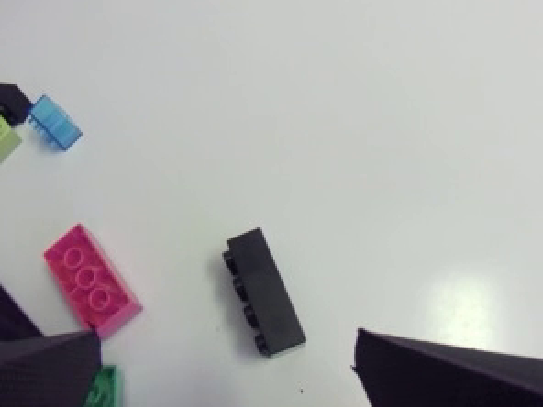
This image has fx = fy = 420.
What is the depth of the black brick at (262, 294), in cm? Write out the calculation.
True span ≈ 6.2 cm
Edge pixels: (240, 236), (284, 350)
Span in the image = sqrt((284 - 240)^2 + (350 - 236)^2) = 122 px
Distance from the camera = focal length * true span / span in the image = 420 * 6.2 / 122 = 21.3 cm
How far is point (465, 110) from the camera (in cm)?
25.7
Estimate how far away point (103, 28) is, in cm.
33.8
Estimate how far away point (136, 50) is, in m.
0.318
